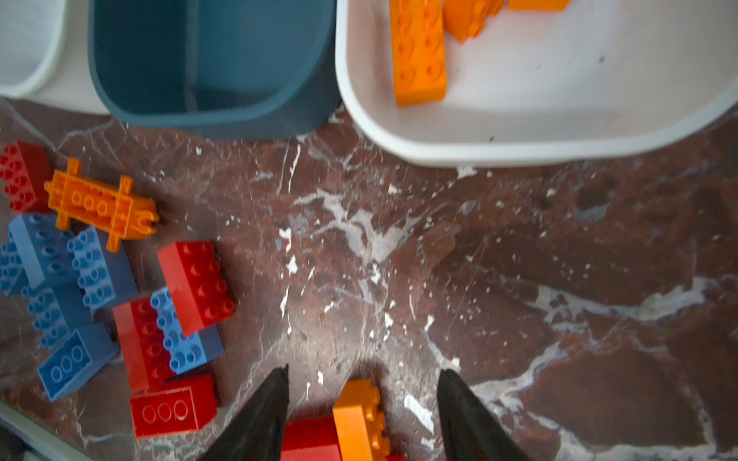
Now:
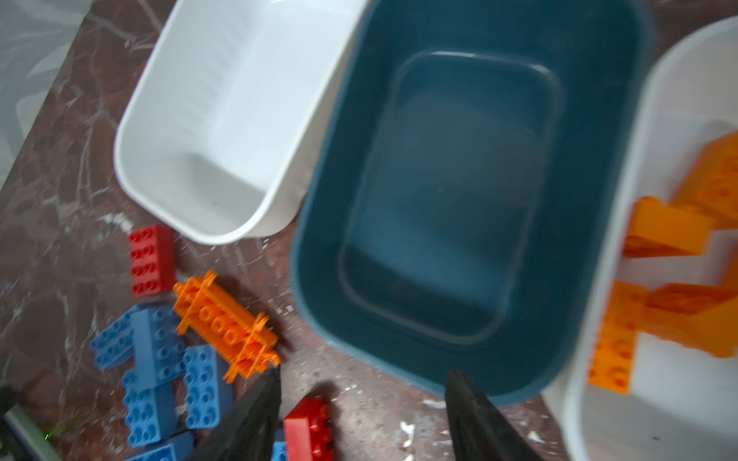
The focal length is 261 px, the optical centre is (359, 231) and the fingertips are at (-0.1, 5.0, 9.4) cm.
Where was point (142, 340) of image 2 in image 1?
[24, 245]
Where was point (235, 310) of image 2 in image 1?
[102, 184]
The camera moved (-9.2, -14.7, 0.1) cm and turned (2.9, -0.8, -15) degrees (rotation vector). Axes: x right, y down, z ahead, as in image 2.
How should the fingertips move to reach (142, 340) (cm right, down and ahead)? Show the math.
In image 1: (24, 245)
Lens distortion: small
With the camera's turn undone = (24, 245) rotated by (-2.9, 0.8, 15) degrees = (41, 173)
Disparity in y = 173 - 340 = -167 px
Pixels from centre = 173 - 231 = -58 px
Depth = (focal length * move down - pixels from centre * move ahead) / disparity = (261 * (-14.7) - (-58) * 0.1) / (-167) = (-3836.7 - (-5.8)) / (-167) = -3830.9 / (-167) = 22.9 cm
Right of the camera ~ -19.1 cm
Down from the camera ~ 8.9 cm
Offset = (right, down, depth) - fingertips = (-19.1, 8.9, 22.9) - (-0.1, 5.0, 9.4) = (-19.0, 3.9, 13.5) cm
Between the fingers? no
